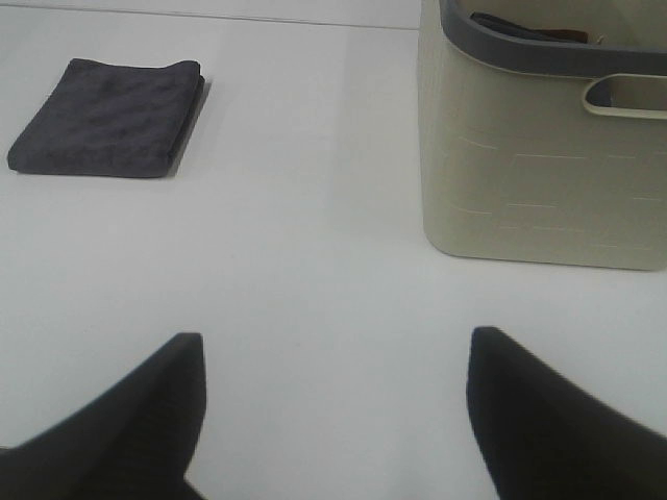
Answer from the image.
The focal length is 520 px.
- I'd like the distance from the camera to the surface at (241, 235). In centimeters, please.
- 45.3cm.
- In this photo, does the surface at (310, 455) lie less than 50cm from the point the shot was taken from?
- Yes.
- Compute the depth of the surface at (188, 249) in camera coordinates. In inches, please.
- 17.4in.
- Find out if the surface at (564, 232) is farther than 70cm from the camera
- No.
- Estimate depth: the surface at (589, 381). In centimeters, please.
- 37.5cm.
